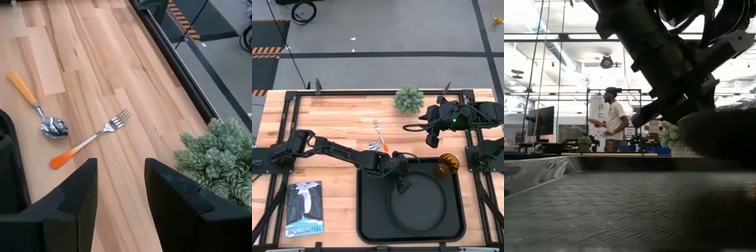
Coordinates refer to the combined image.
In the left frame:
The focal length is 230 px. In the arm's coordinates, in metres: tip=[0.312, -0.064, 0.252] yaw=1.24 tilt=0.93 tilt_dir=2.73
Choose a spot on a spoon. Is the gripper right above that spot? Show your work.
Spoon: at (44, 115)
Spot straight below the gripper: (89, 237)
Error right in the image ≈ -0.089 m
Error up in the image ≈ 0.200 m
Image right, in the arm's axes = (cos(yaw), sin(yaw)) = (cos(1.24), sin(1.24)) = (0.325, 0.946)
Image up, in the arm's axes = (-sin(yaw), cos(yaw)) = (-0.946, 0.325)
Move = error right · image right + error up · image up = -0.089 · (0.325, 0.946) + 0.200 · (-0.946, 0.325) = (-0.218, -0.019) m
New position = tip + move = (0.312, -0.064) + (-0.218, -0.019) = (0.094, -0.083) m
Length of the move = √((-0.218)² + (-0.019)²) = 0.219 m
Lined up (within 0.02 m)? 0.219 ≥ 0.02, so no
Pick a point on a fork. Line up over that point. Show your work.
Fork: at (94, 139)
Spot straight below the gripper: (89, 237)
Error right in the image ≈ 0.003 m
Error up in the image ≈ 0.161 m
Image right, in the arm's axes = (cos(yaw), sin(yaw)) = (cos(1.24), sin(1.24)) = (0.325, 0.946)
Image up, in the arm's axes = (-sin(yaw), cos(yaw)) = (-0.946, 0.325)
Move = error right · image right + error up · image up = 0.003 · (0.325, 0.946) + 0.161 · (-0.946, 0.325) = (-0.151, 0.055) m
New position = tip + move = (0.312, -0.064) + (-0.151, 0.055) = (0.161, -0.009) m
Length of the move = √((-0.151)² + 0.055²) = 0.161 m
Lined up to begin with (within 0.02 m)? 0.161 ≥ 0.02, so no
